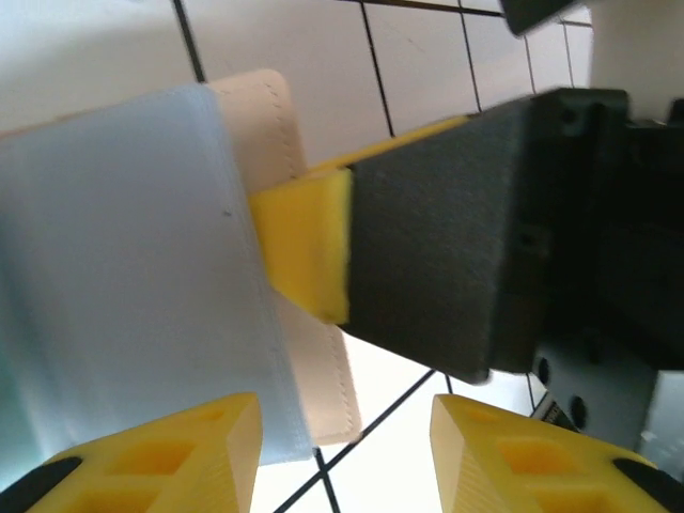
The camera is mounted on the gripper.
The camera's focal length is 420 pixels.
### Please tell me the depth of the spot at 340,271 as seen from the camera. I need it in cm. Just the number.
8.7

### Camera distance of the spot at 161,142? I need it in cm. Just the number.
9.1

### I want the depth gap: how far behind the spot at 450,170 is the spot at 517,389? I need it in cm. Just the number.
23.6

